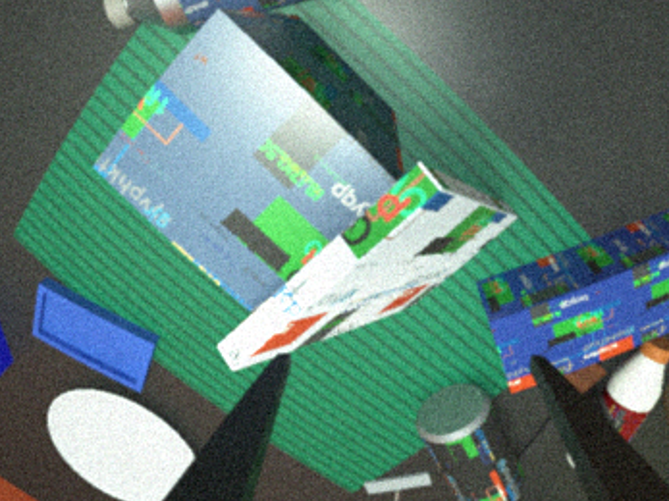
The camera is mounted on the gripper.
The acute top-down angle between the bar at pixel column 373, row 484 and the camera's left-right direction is 16 deg.
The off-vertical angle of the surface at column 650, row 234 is 0 deg.
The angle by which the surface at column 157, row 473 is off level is 0 deg.
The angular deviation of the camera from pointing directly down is 25 deg.
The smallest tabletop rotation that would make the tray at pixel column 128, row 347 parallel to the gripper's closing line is 25 deg.
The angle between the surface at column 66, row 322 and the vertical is 89 deg.
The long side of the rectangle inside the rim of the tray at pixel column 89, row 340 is 10.9 centimeters.
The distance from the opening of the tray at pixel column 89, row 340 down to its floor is 0.8 centimeters.
